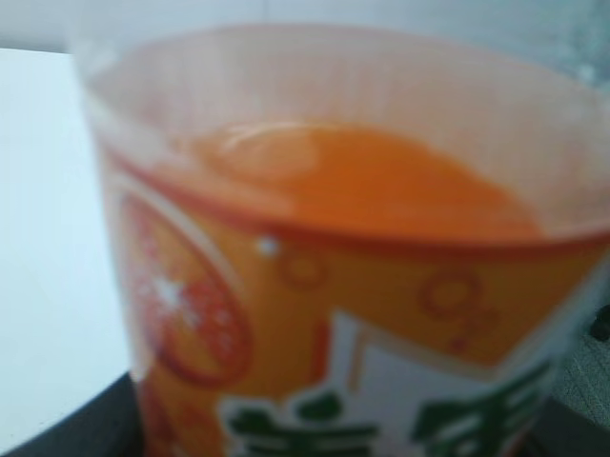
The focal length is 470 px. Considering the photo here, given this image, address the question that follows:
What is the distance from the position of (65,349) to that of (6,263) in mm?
65

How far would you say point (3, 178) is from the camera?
0.921 ft

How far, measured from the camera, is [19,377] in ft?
0.577

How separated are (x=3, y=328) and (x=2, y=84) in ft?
0.926

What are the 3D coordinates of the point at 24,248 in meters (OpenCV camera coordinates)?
(-0.139, 0.017, 0.234)

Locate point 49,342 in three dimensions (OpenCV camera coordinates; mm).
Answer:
(-103, 52, 190)

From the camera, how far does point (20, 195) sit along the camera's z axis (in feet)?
0.881

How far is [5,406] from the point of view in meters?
0.166

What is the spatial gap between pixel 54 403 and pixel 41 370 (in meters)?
0.017

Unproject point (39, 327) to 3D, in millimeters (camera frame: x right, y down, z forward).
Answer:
(-110, 47, 196)

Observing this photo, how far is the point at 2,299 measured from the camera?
20.5 centimetres

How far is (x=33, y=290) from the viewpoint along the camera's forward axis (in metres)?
0.212

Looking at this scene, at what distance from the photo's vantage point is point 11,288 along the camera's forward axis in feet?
0.692

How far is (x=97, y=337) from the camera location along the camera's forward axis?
195 mm

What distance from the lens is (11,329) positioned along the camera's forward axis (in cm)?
19.3
